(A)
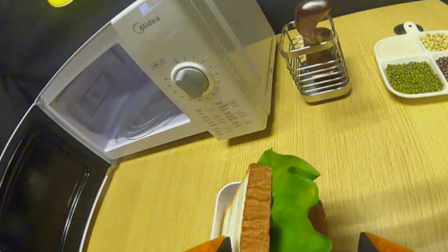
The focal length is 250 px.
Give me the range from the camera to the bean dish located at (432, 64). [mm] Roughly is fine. 230 mm
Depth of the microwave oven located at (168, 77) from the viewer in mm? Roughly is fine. 284 mm
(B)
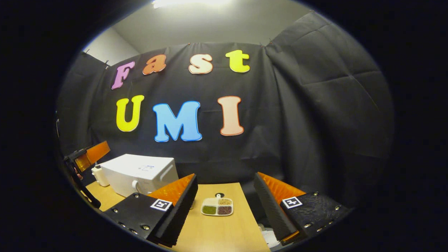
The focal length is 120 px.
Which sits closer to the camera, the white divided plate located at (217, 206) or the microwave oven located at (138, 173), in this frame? The microwave oven
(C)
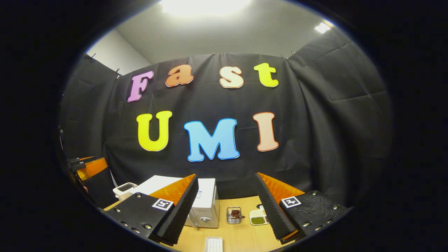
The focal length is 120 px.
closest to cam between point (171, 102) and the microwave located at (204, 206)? The microwave located at (204, 206)
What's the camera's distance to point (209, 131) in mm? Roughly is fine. 718 mm
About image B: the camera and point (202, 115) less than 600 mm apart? No
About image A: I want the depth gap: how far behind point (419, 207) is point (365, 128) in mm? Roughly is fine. 94 mm
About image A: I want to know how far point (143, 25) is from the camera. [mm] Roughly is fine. 230 mm
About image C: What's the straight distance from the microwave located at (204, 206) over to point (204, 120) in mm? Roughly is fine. 564 mm
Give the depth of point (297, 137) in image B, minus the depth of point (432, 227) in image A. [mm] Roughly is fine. 439 mm
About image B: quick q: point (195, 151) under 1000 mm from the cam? Yes
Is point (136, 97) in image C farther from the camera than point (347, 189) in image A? Yes
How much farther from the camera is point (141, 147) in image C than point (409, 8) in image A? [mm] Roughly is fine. 276 mm
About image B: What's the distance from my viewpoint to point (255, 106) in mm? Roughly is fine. 793 mm
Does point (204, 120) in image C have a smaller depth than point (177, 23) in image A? No
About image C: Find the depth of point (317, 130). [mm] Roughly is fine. 588 mm
